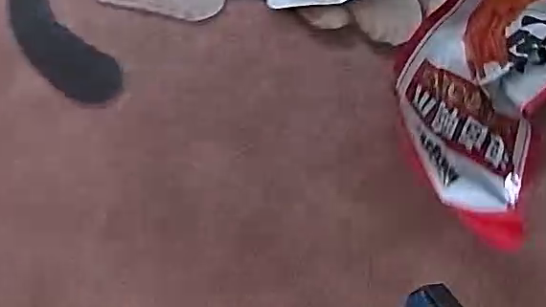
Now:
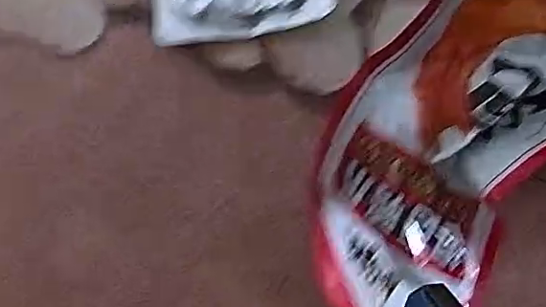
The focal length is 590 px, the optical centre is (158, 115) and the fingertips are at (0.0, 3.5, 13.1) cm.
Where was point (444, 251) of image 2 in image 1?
[494, 154]
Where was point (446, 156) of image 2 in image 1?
[491, 80]
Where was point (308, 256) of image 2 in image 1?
[390, 168]
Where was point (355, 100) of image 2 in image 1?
[419, 46]
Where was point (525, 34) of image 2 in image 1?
out of view
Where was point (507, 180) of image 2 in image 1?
[537, 99]
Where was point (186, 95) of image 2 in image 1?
[289, 49]
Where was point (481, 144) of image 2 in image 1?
[517, 74]
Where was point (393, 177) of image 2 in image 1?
[450, 97]
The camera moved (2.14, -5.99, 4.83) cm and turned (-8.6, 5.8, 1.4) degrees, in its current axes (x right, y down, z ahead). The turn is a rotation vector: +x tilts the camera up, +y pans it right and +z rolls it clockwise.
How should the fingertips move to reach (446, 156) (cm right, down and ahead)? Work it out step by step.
Same point in image 1: (491, 80)
Lens distortion: large, but it mostly cancels out here
Without the rotation = (491, 80) rotated by (8.6, -5.8, -1.4) degrees = (420, -14)
Shift in y = -14 − 156 = -170 px
Pixels from centre = -14 − 115 = -129 px
Depth = (focal length × move down − pixels from centre × move ahead) / shift = (590 × (-5.99) − (-129) × 4.83) / (-170) = (-3534.1 − (-623.07)) / (-170) = -2911.03 / (-170) = 17.1 cm
Right of the camera ≈ 9.2 cm
Down from the camera ≈ 1.3 cm
Offset = (right, down, depth) − fingertips = (9.2, 1.3, 17.1) − (0.0, 3.5, 13.1) = (9.2, -2.2, 4.0) cm
Would closing now pinch that exact spot? no
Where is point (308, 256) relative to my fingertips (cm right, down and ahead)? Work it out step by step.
Same point in image 1: (390, 168)
Lens distortion: large, but it mostly cancels out here
Without the rotation = (390, 168) rotated by (8.6, -5.8, -1.4) degrees = (323, 74)
Shift in y = 74 − 256 = -182 px
Pixels from centre = 74 − 115 = -41 px
Depth = (focal length × move down − pixels from centre × move ahead) / shift = (590 × (-5.99) − (-41) × 4.83) / (-182) = (-3534.1 − (-198.03)) / (-182) = -3336.07 / (-182) = 18.3 cm
Right of the camera ≈ 4.9 cm
Down from the camera ≈ 4.6 cm
Offset = (right, down, depth) − fingertips = (4.9, 4.6, 18.3) − (0.0, 3.5, 13.1) = (4.9, 1.1, 5.2) cm
Would closing now pinch that exact spot? no
